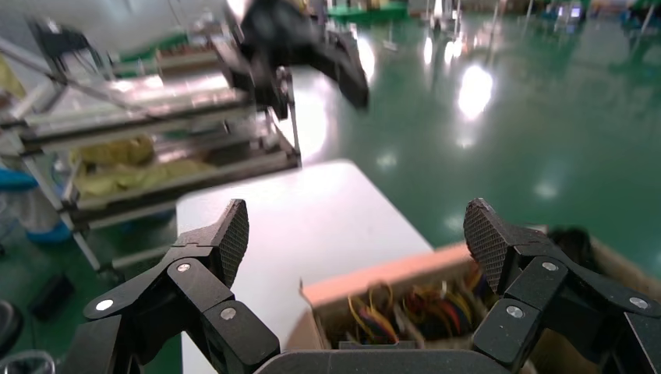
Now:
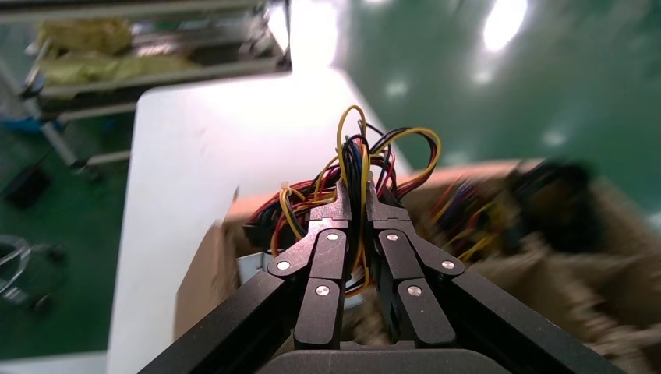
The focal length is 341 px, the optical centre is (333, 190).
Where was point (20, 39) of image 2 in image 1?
[48, 158]
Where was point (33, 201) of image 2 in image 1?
[56, 311]
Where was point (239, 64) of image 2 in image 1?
[252, 160]
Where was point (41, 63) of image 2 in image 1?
[76, 179]
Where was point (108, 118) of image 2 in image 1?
[129, 222]
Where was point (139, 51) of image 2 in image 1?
[160, 158]
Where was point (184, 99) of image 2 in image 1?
[218, 200]
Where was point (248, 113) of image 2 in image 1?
[276, 207]
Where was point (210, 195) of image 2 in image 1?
[257, 286]
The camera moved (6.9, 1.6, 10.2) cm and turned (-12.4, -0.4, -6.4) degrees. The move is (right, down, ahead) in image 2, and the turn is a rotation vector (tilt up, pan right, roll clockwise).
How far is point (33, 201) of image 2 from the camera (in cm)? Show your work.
Same point in image 1: (56, 311)
Lens distortion: small
Corrected for the turn = (56, 311) rotated by (12.4, 0.4, 6.4) degrees = (64, 203)
Parallax in x = 64 - 33 = 31 px
Pixels from centre = 64 - 333 = -269 px
Depth = (focal length * move right - pixels from centre * move ahead) / parallax = (341 * 6.9 - (-269) * 10.2) / 31 = (2352.9 - (-2743.8)) / 31 = 5096.7 / 31 = 164.4 cm
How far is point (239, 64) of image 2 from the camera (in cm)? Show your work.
Same point in image 1: (252, 160)
Lens distortion: small
Corrected for the turn = (252, 160) rotated by (12.4, 0.4, 6.4) degrees = (259, 74)
Parallax in x = 259 - 239 = 20 px
Pixels from centre = 259 - 333 = -74 px
Depth = (focal length * move right - pixels from centre * move ahead) / parallax = (341 * 6.9 - (-74) * 10.2) / 20 = (2352.9 - (-754.8)) / 20 = 3107.7 / 20 = 155.4 cm
